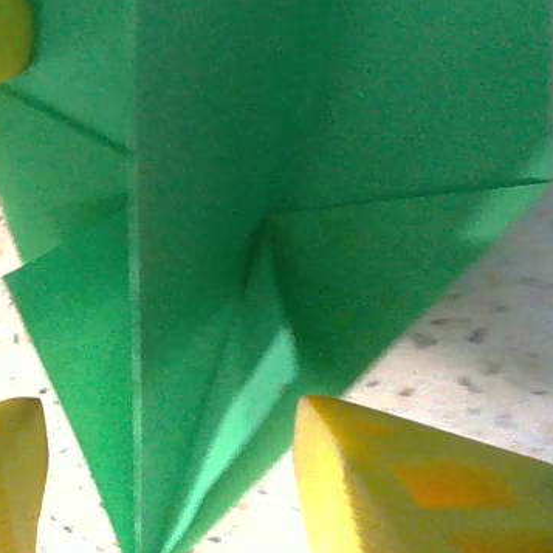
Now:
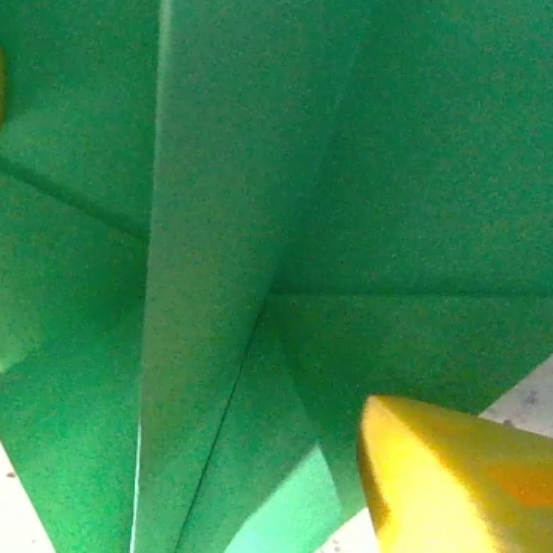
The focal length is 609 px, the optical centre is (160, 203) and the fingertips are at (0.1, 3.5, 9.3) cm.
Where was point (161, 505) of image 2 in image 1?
[166, 398]
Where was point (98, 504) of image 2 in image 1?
[113, 387]
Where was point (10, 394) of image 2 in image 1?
[34, 282]
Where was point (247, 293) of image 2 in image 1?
[234, 208]
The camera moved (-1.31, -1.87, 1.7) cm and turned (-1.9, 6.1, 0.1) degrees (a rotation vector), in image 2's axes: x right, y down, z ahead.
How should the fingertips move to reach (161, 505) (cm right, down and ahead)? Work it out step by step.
Match in image 1: (166, 398)
Lens distortion: small
With the camera's turn undone = (166, 398) rotated by (1.9, -6.1, -0.1) degrees = (102, 377)
Disparity in y = 377 - 505 = -128 px
Pixels from centre = 377 - 203 = 174 px
Depth = (focal length * move down - pixels from centre * move ahead) / disparity = (609 * (-1.87) - 174 * 1.7) / (-128) = (-1138.83 - 295.8) / (-128) = -1434.63 / (-128) = 11.2 cm
Right of the camera = (x - centre x) * depth / focal length = (161 - 160) * 11.2 / 609 = 0.0 cm
Down from the camera = (y - centre y) * depth / focal length = (505 - 203) * 11.2 / 609 = 5.6 cm
Offset = (right, down, depth) - fingertips = (0.0, 5.6, 11.2) - (0.1, 3.5, 9.3) = (-0.1, 2.1, 1.9) cm
Between the fingers? no
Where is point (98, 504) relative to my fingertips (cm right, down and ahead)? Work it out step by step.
Match in image 1: (113, 387)
Lens distortion: small
With the camera's turn undone = (113, 387) rotated by (1.9, -6.1, -0.1) degrees = (48, 368)
Disparity in y = 368 - 504 = -136 px
Pixels from centre = 368 - 203 = 165 px
Depth = (focal length * move down - pixels from centre * move ahead) / disparity = (609 * (-1.87) - 165 * 1.7) / (-136) = (-1138.83 - 280.5) / (-136) = -1419.33 / (-136) = 10.4 cm
Right of the camera = (x - centre x) * depth / focal length = (98 - 160) * 10.4 / 609 = -1.1 cm
Down from the camera = (y - centre y) * depth / focal length = (504 - 203) * 10.4 / 609 = 5.1 cm
Offset = (right, down, depth) - fingertips = (-1.1, 5.1, 10.4) - (0.1, 3.5, 9.3) = (-1.2, 1.6, 1.1) cm
Between the fingers? no
